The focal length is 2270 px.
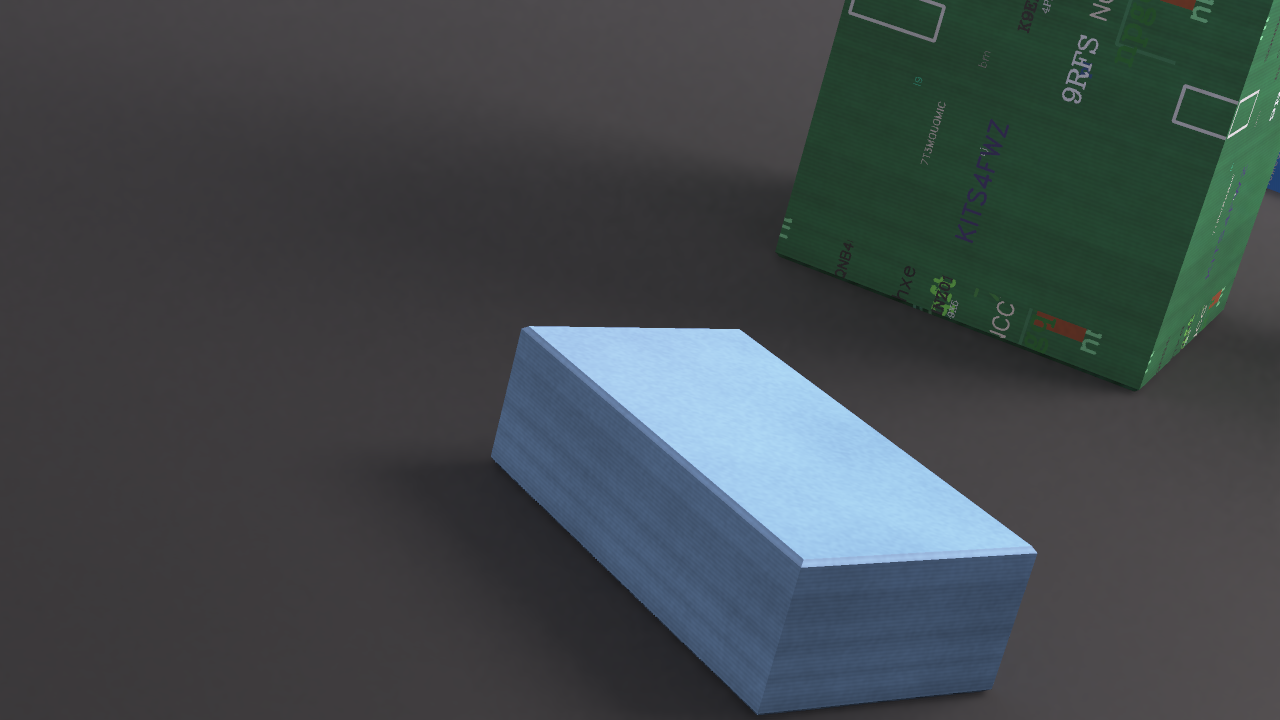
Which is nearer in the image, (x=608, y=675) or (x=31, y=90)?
(x=608, y=675)

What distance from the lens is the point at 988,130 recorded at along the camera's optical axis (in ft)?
1.237

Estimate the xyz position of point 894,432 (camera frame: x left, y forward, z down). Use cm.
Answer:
(-3.7, 33.1, 1.1)

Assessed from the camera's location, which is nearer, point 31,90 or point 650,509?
point 650,509

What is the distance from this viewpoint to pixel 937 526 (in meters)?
0.252

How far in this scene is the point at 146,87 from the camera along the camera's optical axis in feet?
1.318

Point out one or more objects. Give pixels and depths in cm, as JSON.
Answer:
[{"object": "block", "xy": [760, 517], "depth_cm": 24.2}]

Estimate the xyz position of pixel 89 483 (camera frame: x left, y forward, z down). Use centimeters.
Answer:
(6.2, 25.4, 1.4)

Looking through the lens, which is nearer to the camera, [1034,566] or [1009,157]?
[1034,566]

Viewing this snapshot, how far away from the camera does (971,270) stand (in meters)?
0.384

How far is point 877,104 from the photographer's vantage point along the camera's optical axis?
38.4cm

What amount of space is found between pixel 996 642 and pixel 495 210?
15.5 centimetres

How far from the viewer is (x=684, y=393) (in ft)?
0.890

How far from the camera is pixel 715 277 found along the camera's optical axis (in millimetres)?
379

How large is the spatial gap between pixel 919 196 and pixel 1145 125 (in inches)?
1.59

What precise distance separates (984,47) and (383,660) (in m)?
0.184

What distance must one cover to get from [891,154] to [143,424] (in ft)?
0.521

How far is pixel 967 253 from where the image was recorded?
1.257 feet
